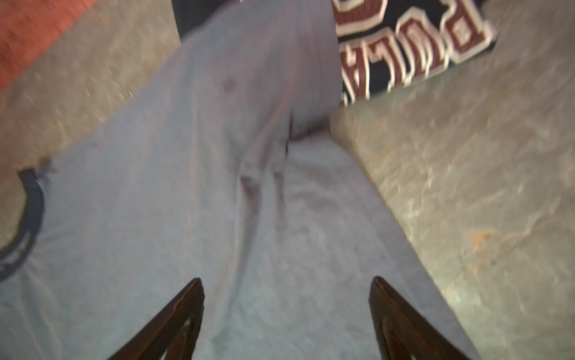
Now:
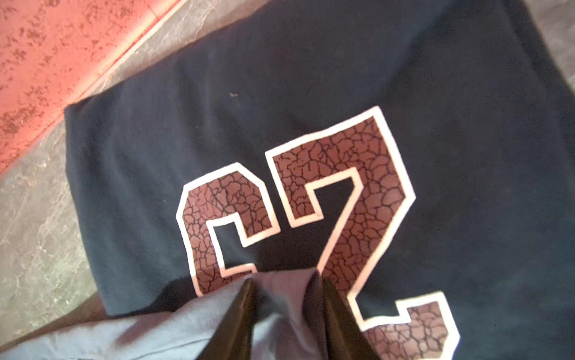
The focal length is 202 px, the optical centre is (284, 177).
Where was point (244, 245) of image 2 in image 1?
out of view
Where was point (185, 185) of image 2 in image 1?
out of view
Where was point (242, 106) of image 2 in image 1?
out of view
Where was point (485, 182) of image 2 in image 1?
out of view
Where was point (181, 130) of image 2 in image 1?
out of view
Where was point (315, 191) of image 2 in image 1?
out of view
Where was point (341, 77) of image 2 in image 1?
out of view
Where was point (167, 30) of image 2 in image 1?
out of view
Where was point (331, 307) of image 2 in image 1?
on the gripper
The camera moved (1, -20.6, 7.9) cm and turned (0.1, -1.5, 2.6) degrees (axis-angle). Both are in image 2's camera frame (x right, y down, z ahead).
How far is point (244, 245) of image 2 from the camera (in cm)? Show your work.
Match in image 1: out of view, so can't triangulate
Depth by eye ≈ 10.5 cm
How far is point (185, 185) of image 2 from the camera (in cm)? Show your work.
Match in image 1: out of view, so can't triangulate
Depth by eye ≈ 11.2 cm
